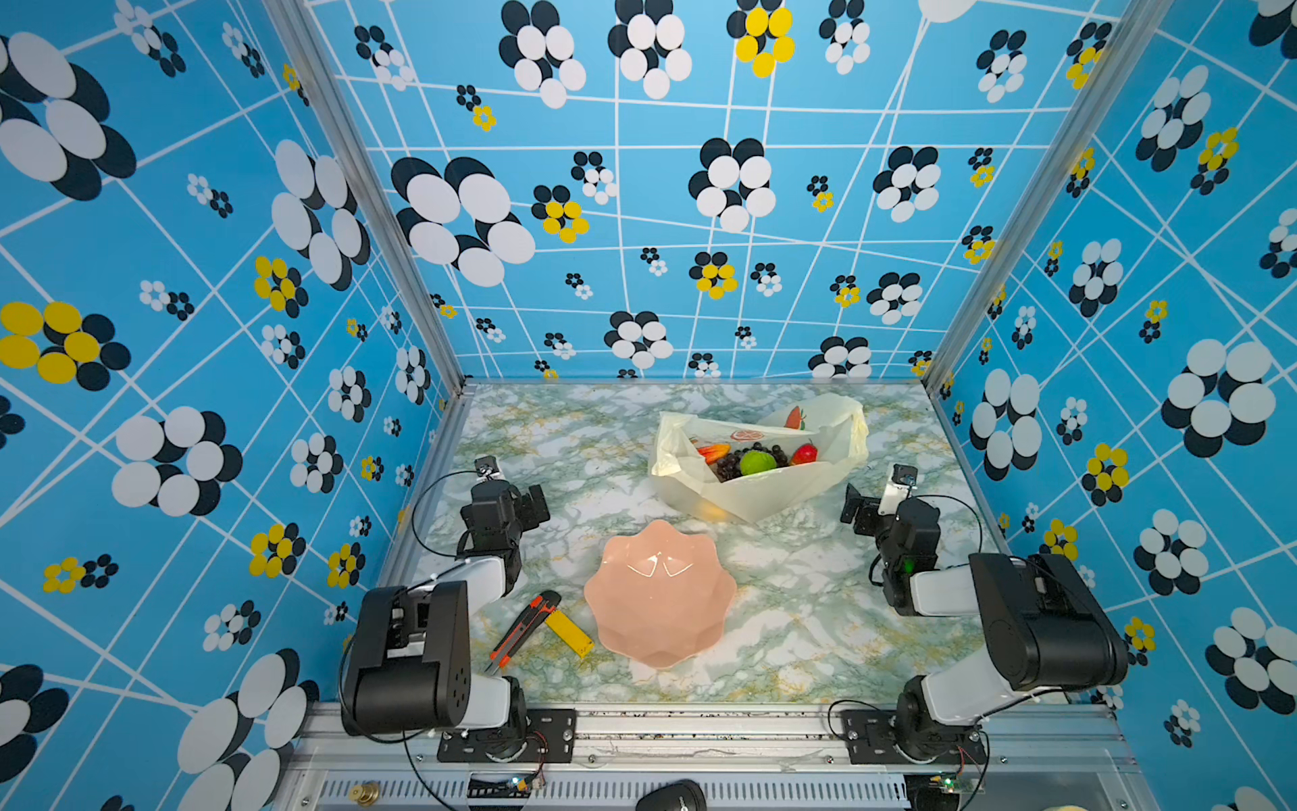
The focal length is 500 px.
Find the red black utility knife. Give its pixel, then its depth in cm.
(545, 603), 87.4 cm
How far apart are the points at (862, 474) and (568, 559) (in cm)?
63.6
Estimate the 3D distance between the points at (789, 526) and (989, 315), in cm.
62.6
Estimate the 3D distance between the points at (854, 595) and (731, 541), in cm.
23.8
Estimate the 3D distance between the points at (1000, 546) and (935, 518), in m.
0.402
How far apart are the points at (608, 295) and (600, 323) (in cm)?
7.9
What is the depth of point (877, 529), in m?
0.834
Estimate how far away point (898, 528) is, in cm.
74.9
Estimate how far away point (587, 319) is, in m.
1.134
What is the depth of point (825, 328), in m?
1.157
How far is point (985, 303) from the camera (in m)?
1.051
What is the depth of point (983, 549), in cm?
94.7
